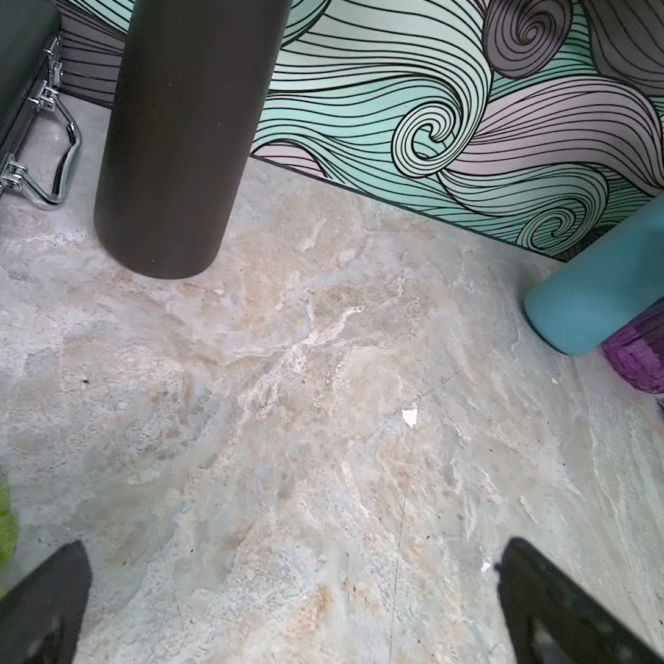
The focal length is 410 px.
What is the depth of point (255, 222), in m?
0.429
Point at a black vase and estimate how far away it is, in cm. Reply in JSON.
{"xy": [213, 3], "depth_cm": 20.7}
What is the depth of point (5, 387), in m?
0.240
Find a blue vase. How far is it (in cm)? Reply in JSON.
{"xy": [636, 263], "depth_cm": 45.8}
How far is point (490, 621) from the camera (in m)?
0.281
